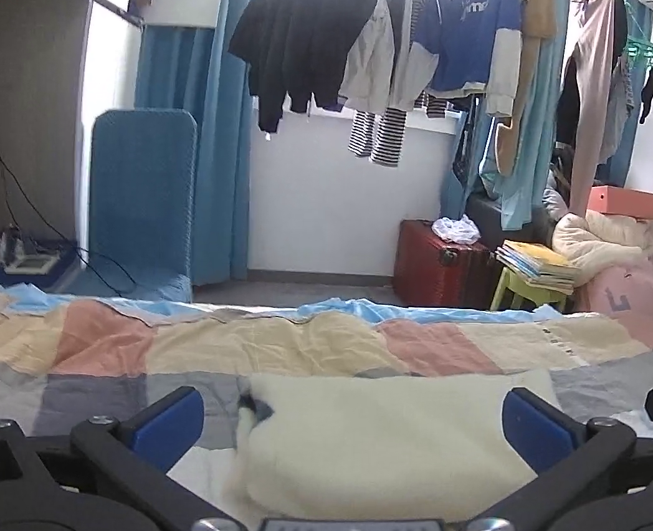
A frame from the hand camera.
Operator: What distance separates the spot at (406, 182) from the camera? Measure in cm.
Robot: I'd say 257.9 centimetres.
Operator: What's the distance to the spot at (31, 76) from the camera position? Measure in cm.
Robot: Maybe 122.4 centimetres.
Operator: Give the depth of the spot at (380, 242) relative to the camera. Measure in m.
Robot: The spot at (380, 242) sits about 2.673 metres away.
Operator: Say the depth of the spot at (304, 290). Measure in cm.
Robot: The spot at (304, 290) sits about 251.0 centimetres away.
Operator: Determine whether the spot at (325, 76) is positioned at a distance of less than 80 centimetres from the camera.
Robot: no
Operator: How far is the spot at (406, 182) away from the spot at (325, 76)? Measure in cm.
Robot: Estimated: 127.4 centimetres.
